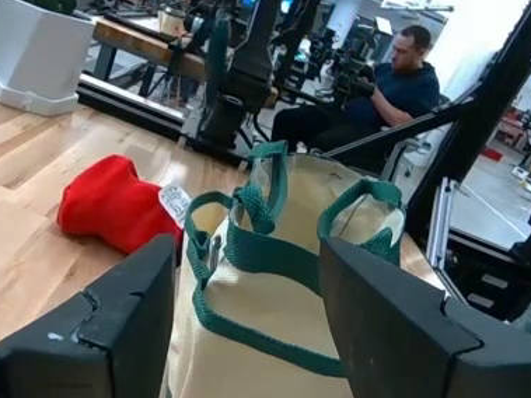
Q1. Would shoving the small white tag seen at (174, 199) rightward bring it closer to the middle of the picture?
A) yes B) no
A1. A

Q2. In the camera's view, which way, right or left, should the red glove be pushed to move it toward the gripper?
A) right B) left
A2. A

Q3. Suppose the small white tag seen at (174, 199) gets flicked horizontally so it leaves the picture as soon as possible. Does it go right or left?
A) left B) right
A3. A

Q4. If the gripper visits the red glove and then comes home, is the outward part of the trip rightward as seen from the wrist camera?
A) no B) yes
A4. A

